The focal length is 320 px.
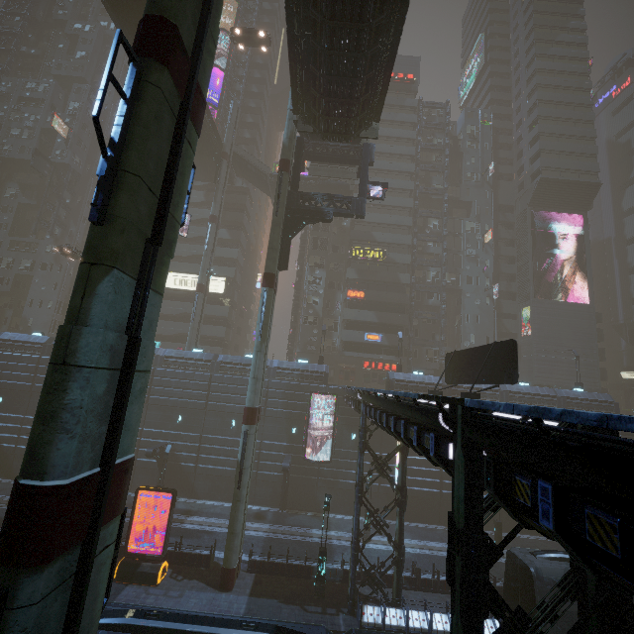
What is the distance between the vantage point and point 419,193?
5141 centimetres

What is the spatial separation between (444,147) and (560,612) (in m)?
55.6

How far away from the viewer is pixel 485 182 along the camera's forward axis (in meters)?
52.0

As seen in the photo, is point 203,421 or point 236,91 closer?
point 203,421

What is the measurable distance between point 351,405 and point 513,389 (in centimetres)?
1991

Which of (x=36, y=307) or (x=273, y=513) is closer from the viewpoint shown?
(x=273, y=513)

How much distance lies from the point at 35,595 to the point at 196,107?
32.8ft

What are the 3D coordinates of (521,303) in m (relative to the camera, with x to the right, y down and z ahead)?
(31.38, -2.05, 48.62)

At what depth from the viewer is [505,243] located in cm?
5200

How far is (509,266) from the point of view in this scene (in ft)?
166

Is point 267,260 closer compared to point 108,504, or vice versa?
point 108,504

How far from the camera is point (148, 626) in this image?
8836 mm

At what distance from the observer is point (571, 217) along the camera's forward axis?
53.1 m

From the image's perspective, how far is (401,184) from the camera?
4834 cm

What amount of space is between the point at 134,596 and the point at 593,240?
9446cm

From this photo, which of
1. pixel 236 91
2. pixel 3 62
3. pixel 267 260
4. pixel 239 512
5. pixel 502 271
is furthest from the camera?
pixel 3 62

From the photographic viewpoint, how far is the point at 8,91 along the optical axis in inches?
2080

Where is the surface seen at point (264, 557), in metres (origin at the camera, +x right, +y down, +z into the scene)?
(-3.67, 16.64, 21.95)

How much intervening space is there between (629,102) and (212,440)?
99521 millimetres

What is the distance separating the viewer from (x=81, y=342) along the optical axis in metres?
5.23

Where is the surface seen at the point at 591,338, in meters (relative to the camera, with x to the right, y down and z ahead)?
(39.38, 3.05, 45.41)

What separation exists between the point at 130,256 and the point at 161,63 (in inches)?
159

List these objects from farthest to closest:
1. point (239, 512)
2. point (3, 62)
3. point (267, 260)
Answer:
point (3, 62), point (267, 260), point (239, 512)
